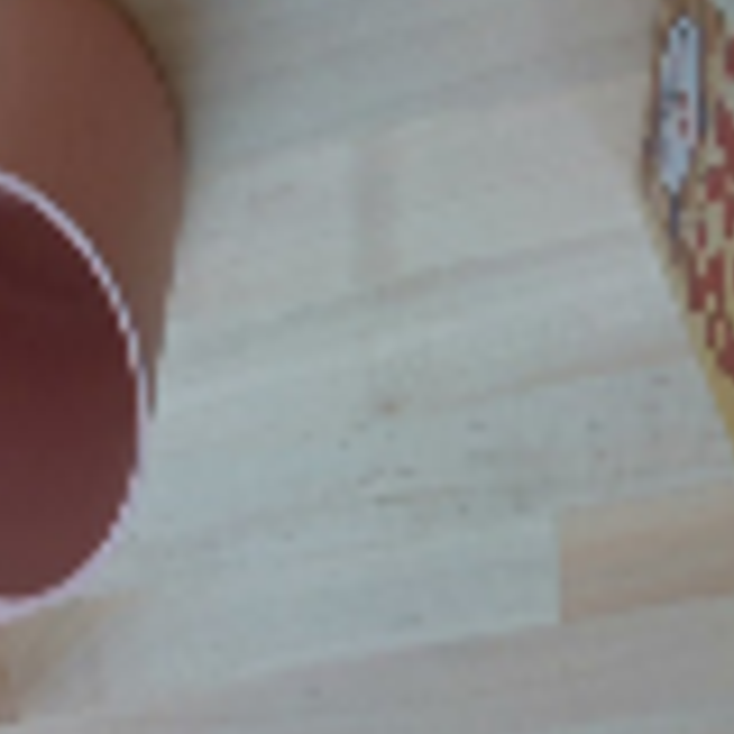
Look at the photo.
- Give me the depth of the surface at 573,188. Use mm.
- 330 mm
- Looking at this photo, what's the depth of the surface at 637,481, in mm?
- 364 mm
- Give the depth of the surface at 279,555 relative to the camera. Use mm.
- 370 mm
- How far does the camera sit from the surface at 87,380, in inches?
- 12.1 in
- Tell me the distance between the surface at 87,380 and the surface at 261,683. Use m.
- 0.121 m
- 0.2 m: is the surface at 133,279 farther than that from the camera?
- yes
